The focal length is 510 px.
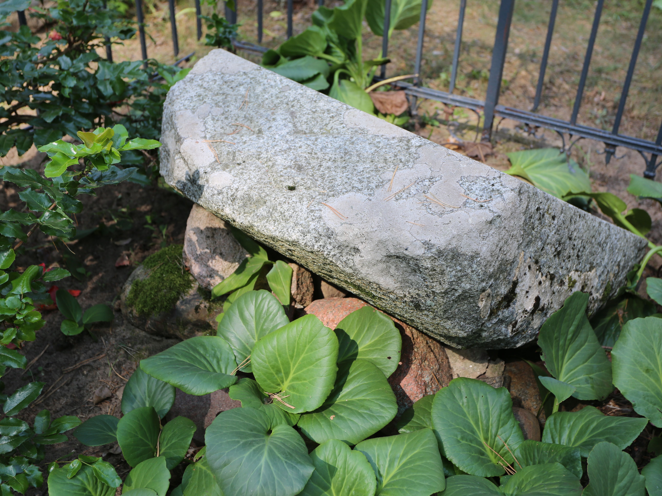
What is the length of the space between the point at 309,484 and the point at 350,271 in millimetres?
688

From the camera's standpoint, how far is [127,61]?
2402 mm

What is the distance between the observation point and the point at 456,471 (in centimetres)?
171

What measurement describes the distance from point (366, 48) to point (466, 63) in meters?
0.82

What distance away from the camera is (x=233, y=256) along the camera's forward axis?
2365 mm

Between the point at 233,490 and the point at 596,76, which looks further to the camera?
the point at 596,76

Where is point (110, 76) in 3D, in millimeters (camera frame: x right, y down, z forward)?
(-1033, -806, 2397)

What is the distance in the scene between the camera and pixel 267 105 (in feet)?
7.17

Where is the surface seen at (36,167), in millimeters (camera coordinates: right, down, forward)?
(-1689, -461, 2944)

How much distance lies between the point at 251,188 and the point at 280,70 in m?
1.31

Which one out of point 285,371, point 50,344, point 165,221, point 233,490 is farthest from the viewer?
point 165,221

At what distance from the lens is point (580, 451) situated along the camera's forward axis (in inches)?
64.6

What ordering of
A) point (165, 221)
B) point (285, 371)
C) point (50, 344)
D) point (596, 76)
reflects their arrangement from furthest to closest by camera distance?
1. point (596, 76)
2. point (165, 221)
3. point (50, 344)
4. point (285, 371)

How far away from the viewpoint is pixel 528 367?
220 centimetres

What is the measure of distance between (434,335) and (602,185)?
197 cm

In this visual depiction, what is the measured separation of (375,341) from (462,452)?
18.7 inches

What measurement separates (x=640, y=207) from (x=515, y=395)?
1712mm

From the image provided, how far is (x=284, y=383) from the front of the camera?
179cm

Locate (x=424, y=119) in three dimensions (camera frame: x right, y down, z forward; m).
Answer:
(0.62, -0.86, 3.37)

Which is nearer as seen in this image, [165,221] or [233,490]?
[233,490]

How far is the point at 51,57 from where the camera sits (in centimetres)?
252

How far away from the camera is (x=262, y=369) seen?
1.79 m

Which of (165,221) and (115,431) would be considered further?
(165,221)
